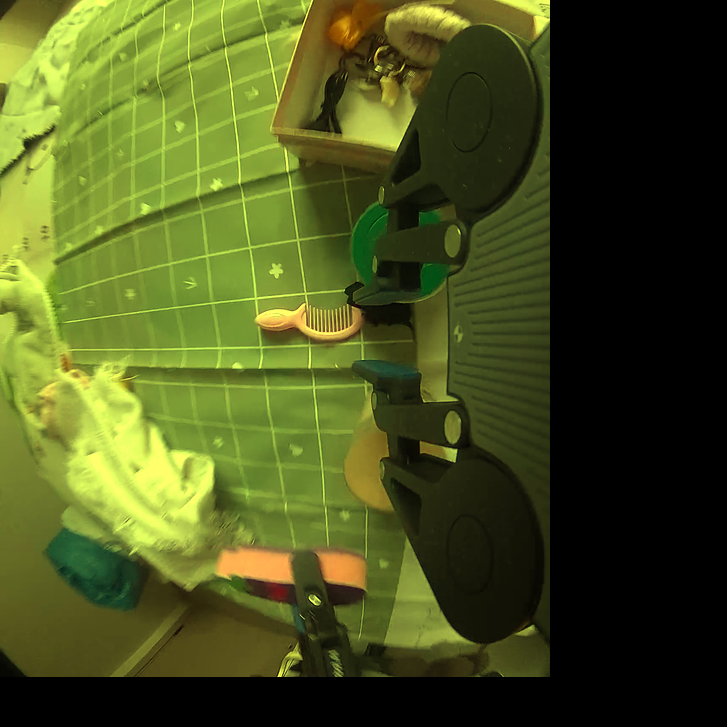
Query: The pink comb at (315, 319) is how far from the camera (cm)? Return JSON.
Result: {"value_cm": 28.2}
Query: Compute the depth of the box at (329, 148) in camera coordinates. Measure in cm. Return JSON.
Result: {"value_cm": 20.5}
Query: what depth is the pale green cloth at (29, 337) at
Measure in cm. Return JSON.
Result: {"value_cm": 46.6}
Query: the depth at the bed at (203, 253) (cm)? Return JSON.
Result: {"value_cm": 31.1}
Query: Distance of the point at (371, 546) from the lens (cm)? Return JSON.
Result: {"value_cm": 31.3}
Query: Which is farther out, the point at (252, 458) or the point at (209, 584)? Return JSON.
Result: {"value": "point at (209, 584)"}
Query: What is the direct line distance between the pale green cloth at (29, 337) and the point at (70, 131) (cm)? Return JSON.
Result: {"value_cm": 38.7}
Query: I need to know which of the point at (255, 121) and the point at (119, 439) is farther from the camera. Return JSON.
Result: {"value": "point at (119, 439)"}
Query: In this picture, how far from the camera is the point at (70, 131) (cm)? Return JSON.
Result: {"value_cm": 35.8}
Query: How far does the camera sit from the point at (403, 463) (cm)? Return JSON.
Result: {"value_cm": 7.9}
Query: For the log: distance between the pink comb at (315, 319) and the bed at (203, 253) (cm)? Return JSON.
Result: {"value_cm": 13.4}
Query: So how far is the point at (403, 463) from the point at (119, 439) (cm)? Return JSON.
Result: {"value_cm": 39.4}
